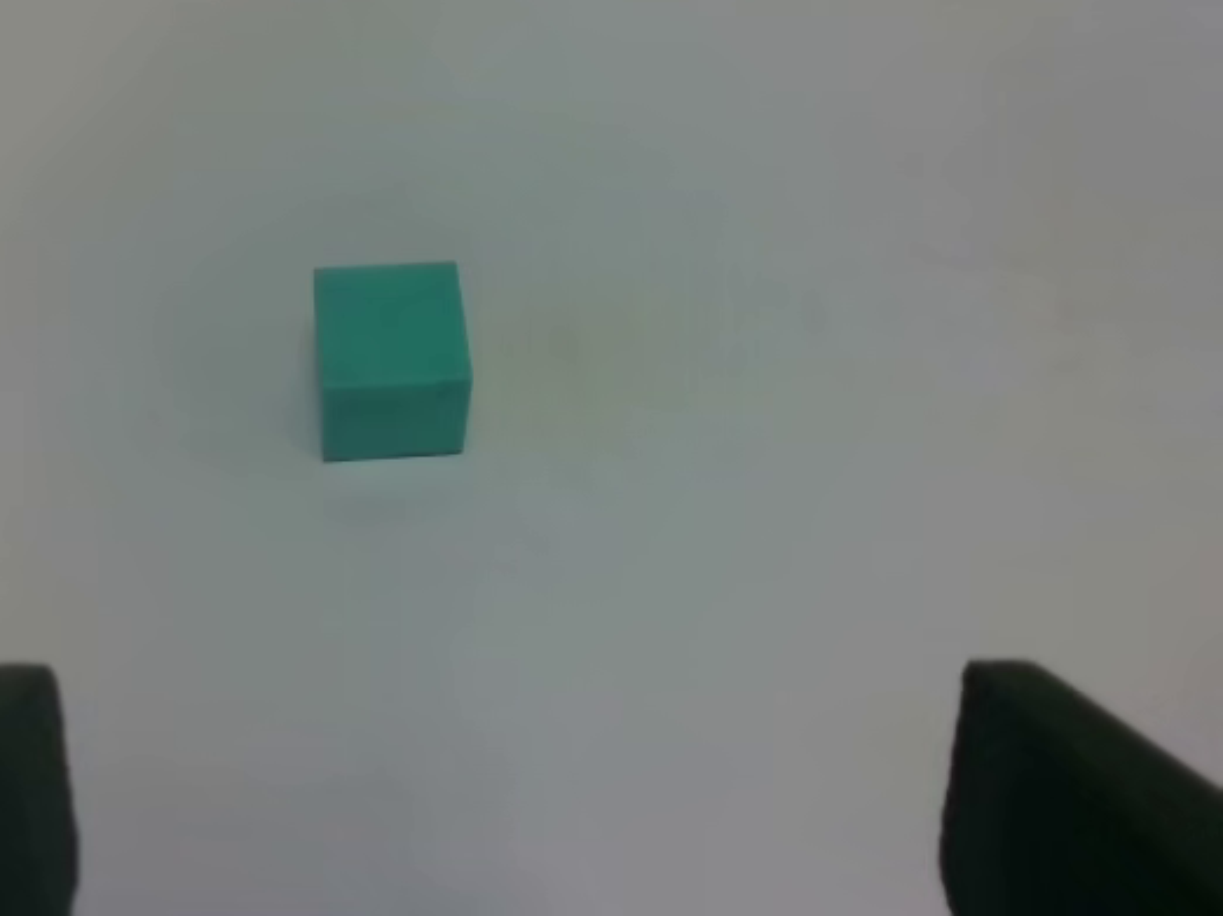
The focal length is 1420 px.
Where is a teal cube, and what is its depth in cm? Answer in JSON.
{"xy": [390, 361], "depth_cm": 36.5}
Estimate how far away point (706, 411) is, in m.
0.41
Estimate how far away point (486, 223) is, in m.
0.44
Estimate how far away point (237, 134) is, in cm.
45.6
